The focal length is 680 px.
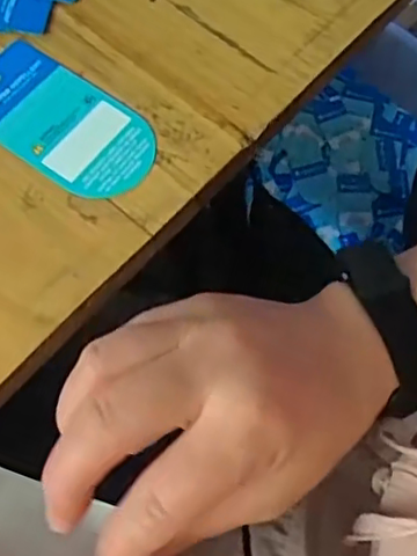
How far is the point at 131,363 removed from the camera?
245mm

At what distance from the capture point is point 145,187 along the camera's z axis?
297 millimetres

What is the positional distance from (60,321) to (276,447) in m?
0.100

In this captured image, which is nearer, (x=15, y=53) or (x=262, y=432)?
(x=262, y=432)

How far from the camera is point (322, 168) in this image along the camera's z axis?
93.5cm

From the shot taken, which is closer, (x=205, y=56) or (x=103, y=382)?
(x=103, y=382)

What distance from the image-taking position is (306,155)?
932 millimetres

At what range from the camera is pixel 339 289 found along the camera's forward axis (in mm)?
298

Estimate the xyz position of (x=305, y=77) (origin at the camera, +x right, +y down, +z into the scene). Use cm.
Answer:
(4.5, -9.4, 31.0)

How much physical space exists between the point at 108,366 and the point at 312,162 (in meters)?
0.737

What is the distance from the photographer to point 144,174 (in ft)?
0.980

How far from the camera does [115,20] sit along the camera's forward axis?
330mm

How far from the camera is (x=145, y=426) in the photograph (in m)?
0.235

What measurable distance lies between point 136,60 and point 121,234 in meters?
0.090

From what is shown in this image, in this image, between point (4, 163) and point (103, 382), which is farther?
point (4, 163)

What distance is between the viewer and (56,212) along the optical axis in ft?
0.970

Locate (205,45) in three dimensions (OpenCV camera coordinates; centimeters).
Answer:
(-0.2, -11.2, 32.2)

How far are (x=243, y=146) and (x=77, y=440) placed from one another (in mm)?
141

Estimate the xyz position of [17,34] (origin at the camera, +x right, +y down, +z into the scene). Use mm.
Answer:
(-90, -116, 328)

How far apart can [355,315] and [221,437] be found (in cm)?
8.5

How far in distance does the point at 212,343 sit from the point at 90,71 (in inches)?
5.97
